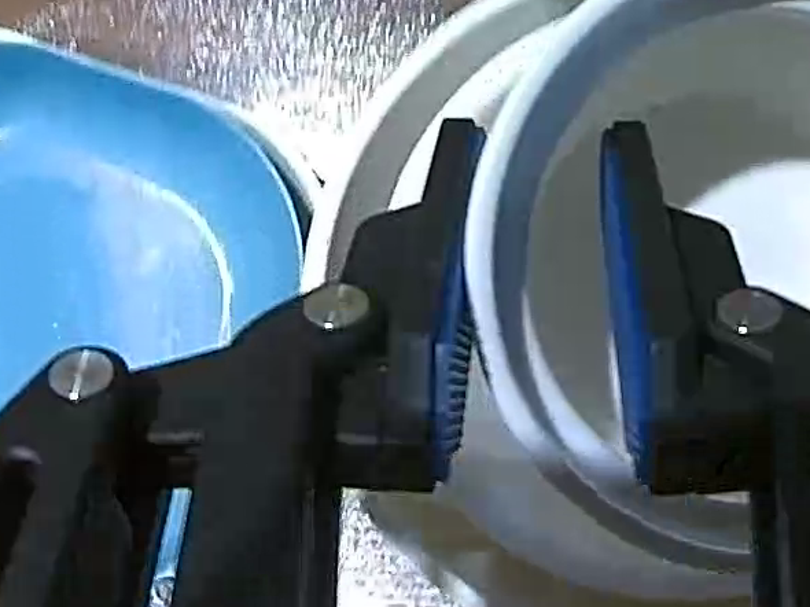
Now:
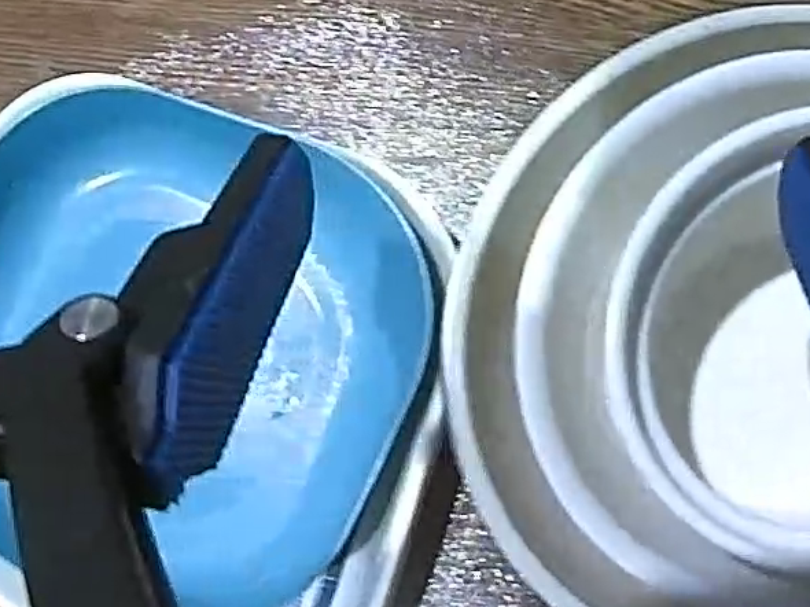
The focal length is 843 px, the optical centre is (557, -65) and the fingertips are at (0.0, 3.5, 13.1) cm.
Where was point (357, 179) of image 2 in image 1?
[233, 132]
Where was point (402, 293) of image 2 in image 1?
[277, 250]
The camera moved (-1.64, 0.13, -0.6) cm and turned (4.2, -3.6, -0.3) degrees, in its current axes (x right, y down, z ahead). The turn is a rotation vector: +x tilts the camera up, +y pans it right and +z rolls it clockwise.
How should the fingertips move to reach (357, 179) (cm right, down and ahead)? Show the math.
In image 1: (233, 132)
Lens distortion: too large to triangulate
Depth by eye ≈ 18.2 cm
Right of the camera ≈ -4.5 cm
Down from the camera ≈ 5.5 cm
Offset = (right, down, depth) - fingertips = (-4.5, 5.5, 18.2) - (0.0, 3.5, 13.1) = (-4.5, 2.0, 5.1) cm
If I closed now, would that point be between the fingertips? no
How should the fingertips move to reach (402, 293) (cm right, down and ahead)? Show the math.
In image 1: (277, 250)
Lens distortion: too large to triangulate
Depth by eye ≈ 16.9 cm
Right of the camera ≈ -3.4 cm
Down from the camera ≈ 7.7 cm
Offset = (right, down, depth) - fingertips = (-3.4, 7.7, 16.9) - (0.0, 3.5, 13.1) = (-3.4, 4.2, 3.8) cm
If I closed now, would that point be between the fingertips? no
